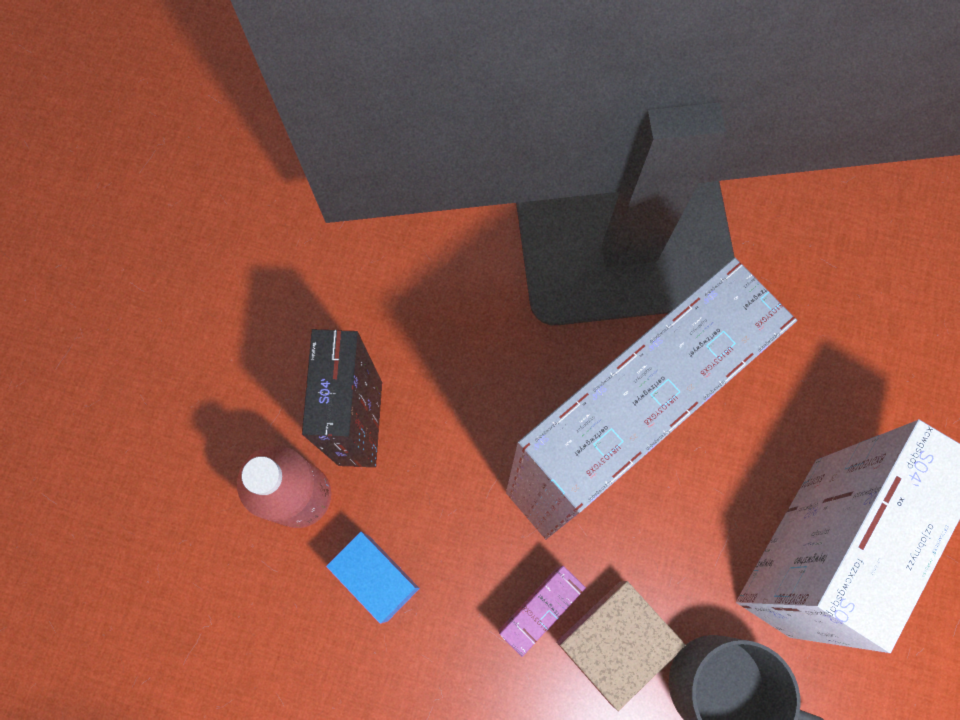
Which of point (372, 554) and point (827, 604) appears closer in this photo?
point (827, 604)

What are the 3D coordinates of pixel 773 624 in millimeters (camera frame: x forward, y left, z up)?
(823, -274, -247)

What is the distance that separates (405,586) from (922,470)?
0.434 m

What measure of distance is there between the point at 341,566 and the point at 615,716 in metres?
0.291

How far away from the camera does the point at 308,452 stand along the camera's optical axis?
2.892 feet

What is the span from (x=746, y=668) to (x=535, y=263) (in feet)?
1.461

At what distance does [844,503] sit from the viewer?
2.350 ft

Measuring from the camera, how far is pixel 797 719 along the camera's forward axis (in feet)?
2.384

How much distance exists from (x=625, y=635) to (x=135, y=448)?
51.0 centimetres

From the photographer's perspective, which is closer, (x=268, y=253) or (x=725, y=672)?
(x=725, y=672)

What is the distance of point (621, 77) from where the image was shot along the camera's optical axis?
0.620 meters

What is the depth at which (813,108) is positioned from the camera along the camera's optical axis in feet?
2.281

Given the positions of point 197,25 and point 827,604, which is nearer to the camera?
point 827,604

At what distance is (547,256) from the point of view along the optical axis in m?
0.923

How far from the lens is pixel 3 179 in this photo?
0.959 metres

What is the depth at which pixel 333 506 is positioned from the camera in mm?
868

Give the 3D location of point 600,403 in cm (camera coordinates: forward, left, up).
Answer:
(57.5, -7.9, -2.8)

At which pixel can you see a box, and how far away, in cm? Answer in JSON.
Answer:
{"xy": [620, 644], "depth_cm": 78.6}
